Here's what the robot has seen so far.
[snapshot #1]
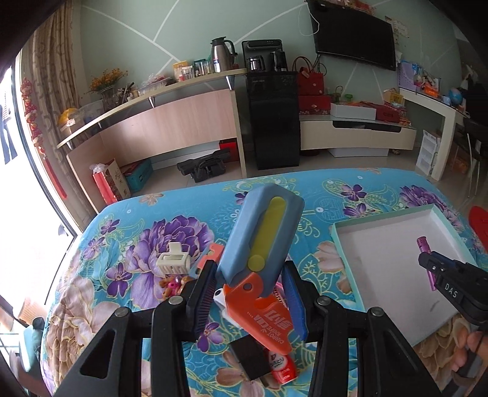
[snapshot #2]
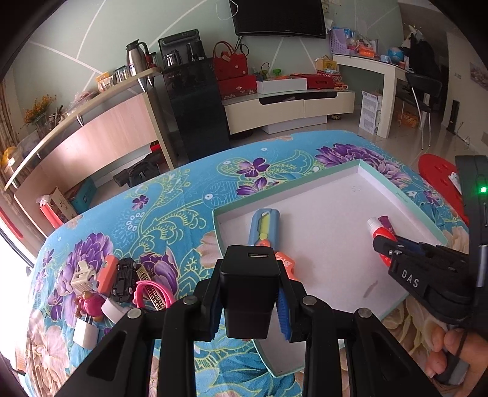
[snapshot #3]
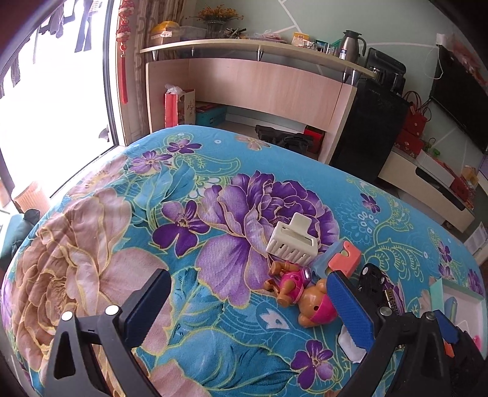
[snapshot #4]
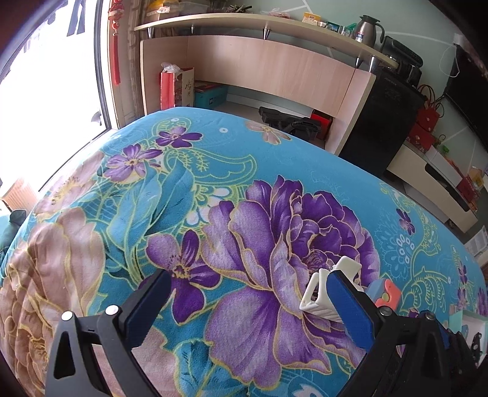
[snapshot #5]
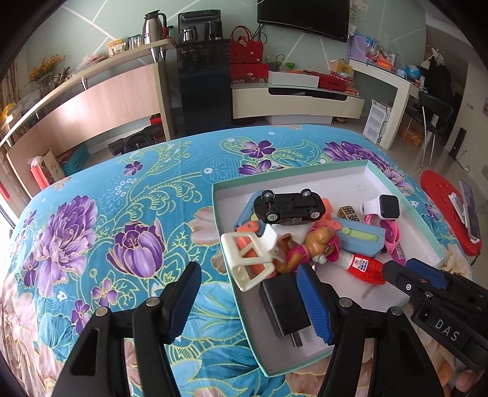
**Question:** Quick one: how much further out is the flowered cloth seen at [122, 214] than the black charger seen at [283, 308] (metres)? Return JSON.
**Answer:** {"answer_m": 0.110}

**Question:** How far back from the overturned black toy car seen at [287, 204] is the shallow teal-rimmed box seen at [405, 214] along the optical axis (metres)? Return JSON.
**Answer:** {"answer_m": 0.042}

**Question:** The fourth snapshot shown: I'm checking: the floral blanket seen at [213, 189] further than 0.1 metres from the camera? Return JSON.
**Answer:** {"answer": true}

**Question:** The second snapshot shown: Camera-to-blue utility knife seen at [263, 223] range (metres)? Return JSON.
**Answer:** {"answer_m": 0.252}

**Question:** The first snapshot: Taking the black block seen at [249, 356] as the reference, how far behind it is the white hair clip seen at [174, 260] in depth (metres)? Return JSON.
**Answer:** {"answer_m": 0.121}

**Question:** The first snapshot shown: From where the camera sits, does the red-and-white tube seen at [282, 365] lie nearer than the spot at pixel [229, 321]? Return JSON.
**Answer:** {"answer": true}

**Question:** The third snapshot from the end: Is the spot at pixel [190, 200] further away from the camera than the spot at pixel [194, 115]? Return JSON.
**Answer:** {"answer": false}

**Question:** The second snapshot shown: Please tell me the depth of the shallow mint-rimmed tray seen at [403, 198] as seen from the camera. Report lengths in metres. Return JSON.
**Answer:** {"answer_m": 0.230}

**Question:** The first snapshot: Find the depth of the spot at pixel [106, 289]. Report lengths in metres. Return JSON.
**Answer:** {"answer_m": 0.257}

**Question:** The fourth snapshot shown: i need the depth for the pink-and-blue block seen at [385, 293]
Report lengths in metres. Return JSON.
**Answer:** {"answer_m": 0.133}

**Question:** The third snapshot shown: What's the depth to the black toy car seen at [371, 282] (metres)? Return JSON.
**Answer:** {"answer_m": 0.167}

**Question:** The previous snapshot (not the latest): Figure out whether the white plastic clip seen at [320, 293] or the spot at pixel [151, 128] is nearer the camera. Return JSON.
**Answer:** {"answer": "white plastic clip seen at [320, 293]"}

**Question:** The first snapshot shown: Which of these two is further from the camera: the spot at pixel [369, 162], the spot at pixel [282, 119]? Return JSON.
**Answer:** {"answer": "spot at pixel [369, 162]"}

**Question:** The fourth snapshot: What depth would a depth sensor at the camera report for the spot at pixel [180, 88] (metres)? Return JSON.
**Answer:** {"answer_m": 0.902}

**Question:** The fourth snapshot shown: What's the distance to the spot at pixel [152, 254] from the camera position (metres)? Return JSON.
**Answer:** {"answer_m": 0.132}

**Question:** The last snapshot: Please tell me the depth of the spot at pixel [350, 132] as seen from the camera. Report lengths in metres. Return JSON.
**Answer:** {"answer_m": 0.442}

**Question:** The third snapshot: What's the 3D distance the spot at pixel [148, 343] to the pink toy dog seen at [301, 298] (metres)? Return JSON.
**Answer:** {"answer_m": 0.142}

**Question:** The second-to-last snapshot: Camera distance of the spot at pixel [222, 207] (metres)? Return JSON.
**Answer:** {"answer_m": 0.179}

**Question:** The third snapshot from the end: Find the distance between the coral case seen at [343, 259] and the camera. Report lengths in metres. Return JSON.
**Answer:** {"answer_m": 0.187}

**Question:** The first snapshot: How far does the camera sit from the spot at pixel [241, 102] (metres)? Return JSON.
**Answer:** {"answer_m": 1.279}

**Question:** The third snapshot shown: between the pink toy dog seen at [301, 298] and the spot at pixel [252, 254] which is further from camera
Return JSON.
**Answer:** {"answer": "spot at pixel [252, 254]"}

